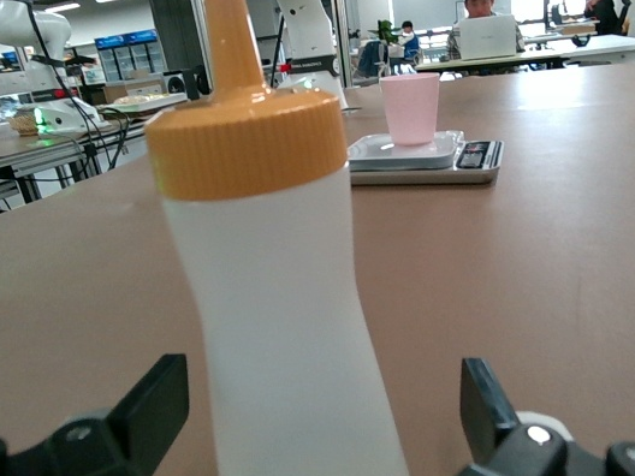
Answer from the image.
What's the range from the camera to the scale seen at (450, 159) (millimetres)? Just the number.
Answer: 541
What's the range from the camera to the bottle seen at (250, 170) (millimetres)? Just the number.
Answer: 108
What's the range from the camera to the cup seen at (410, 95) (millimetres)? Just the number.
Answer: 560
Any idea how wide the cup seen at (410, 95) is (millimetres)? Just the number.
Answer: 65
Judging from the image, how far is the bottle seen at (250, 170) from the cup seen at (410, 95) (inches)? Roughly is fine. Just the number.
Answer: 19
